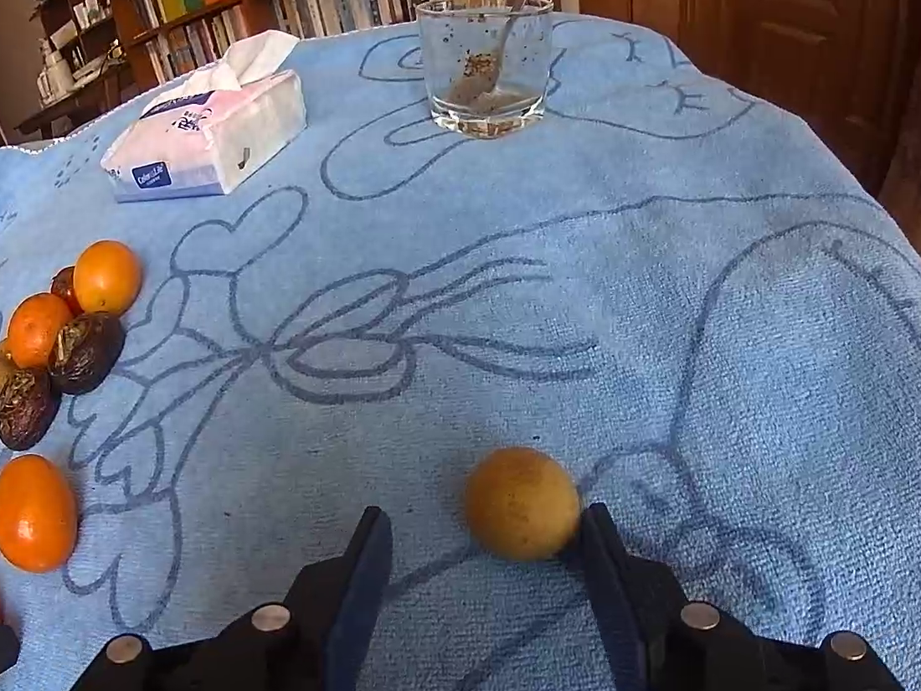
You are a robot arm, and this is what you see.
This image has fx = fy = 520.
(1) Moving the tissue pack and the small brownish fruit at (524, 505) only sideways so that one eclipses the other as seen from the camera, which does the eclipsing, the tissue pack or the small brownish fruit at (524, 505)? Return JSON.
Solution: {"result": "the small brownish fruit"}
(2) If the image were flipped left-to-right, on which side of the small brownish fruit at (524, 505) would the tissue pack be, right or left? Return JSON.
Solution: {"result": "right"}
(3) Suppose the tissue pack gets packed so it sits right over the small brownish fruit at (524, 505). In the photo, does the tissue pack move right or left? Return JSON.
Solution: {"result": "right"}
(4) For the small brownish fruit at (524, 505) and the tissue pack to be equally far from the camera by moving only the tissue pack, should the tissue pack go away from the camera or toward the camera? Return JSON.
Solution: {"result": "toward the camera"}
